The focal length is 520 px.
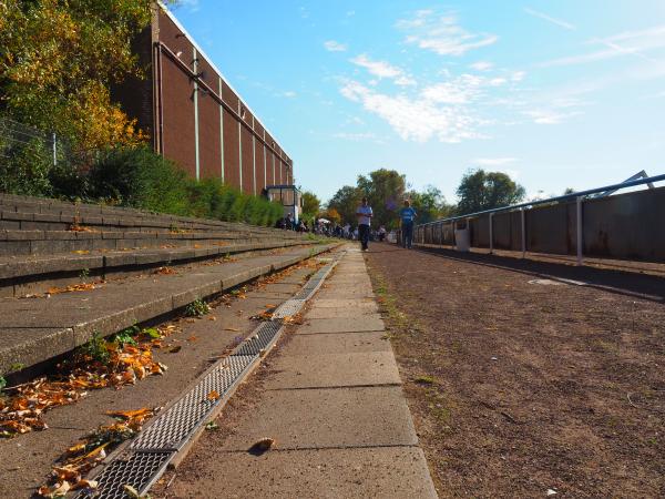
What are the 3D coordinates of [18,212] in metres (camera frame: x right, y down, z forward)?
(-3.24, -0.38, 5.36)

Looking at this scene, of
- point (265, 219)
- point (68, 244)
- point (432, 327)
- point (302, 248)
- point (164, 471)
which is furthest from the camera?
point (265, 219)

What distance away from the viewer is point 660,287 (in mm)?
6055

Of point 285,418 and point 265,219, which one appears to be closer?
point 285,418

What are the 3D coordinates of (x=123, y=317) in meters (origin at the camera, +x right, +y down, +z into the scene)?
(-1.25, 0.41, 3.12)

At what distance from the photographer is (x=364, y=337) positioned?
372 cm

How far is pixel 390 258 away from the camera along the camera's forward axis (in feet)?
48.4

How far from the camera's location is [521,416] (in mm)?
2182

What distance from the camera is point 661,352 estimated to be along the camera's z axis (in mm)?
3121

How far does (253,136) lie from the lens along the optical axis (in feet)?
141

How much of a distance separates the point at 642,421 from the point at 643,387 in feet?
1.59

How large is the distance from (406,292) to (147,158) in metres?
8.46

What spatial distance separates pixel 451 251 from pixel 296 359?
54.7 feet

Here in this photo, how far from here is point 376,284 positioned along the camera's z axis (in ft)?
24.3

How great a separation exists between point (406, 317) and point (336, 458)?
9.36 feet

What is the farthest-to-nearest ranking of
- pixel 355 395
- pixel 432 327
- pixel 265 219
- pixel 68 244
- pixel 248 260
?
pixel 265 219 > pixel 248 260 > pixel 68 244 > pixel 432 327 > pixel 355 395

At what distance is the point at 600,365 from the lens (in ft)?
9.50

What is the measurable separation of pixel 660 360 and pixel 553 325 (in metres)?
1.12

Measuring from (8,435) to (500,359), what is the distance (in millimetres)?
2480

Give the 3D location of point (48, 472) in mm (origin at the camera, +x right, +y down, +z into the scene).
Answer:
(-926, 727, 1693)

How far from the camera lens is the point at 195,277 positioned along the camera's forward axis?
5473 millimetres

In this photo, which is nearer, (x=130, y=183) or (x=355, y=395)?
(x=355, y=395)

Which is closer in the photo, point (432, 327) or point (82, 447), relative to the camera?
point (82, 447)
